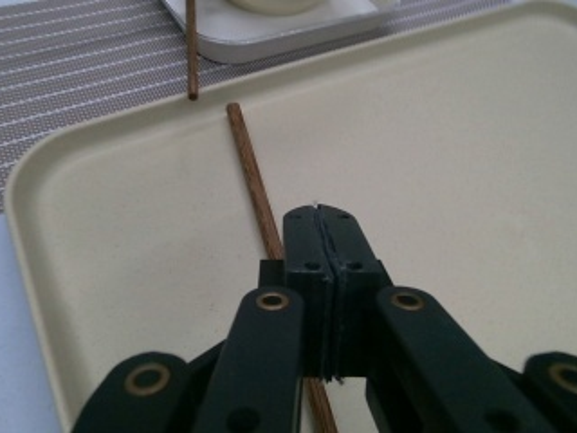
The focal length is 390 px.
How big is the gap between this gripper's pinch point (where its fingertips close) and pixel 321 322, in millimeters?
38

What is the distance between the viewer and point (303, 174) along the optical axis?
182 millimetres

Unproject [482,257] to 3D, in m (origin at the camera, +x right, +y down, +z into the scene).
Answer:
(0.083, 0.017, 0.171)

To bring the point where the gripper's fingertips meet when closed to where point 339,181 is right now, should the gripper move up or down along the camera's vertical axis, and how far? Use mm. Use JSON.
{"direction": "up", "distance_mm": 24}

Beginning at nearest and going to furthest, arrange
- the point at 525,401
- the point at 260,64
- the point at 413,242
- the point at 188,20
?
1. the point at 525,401
2. the point at 413,242
3. the point at 188,20
4. the point at 260,64

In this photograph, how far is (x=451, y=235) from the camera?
0.574 feet

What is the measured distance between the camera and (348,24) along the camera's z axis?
243 mm

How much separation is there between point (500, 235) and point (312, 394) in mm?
112

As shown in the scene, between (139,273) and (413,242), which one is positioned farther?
(413,242)

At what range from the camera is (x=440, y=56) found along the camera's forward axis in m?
0.251

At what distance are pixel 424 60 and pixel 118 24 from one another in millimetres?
188

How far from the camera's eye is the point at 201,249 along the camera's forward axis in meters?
0.154

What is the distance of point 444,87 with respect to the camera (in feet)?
0.765

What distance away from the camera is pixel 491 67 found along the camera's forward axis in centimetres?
25.2

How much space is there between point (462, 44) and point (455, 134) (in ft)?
0.295

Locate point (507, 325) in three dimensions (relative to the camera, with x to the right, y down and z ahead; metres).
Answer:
(0.085, 0.043, 0.155)

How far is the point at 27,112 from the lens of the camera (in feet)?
0.602

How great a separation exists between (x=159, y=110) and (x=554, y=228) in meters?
0.192

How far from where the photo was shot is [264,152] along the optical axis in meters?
0.186

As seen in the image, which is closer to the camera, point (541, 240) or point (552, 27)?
point (541, 240)

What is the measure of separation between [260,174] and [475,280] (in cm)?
10.2

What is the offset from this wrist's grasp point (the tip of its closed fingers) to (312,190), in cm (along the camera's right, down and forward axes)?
(0.5, -1.9, 6.4)

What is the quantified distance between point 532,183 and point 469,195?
0.126 feet

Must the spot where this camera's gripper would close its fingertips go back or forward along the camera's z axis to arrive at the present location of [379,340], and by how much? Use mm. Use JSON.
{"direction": "back", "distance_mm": 43}

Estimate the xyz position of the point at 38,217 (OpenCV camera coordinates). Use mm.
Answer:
(-98, 0, 149)

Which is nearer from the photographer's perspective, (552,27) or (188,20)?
(188,20)

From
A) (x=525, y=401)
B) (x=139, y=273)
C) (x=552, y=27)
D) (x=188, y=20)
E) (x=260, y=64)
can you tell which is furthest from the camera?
(x=552, y=27)
